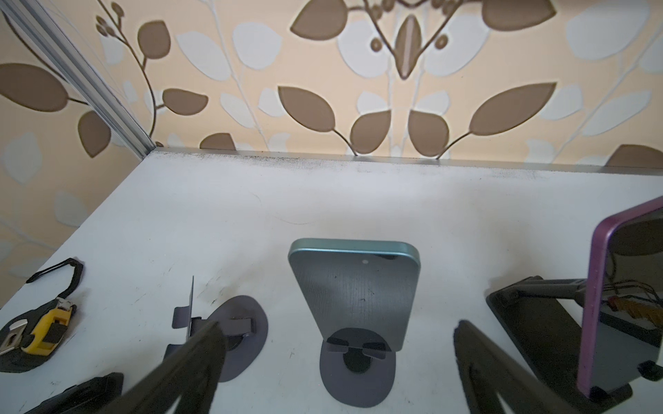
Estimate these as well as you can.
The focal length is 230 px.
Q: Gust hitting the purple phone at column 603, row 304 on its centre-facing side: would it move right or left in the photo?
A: Right.
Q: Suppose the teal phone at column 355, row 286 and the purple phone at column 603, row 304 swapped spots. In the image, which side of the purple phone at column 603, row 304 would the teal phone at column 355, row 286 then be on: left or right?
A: Right.
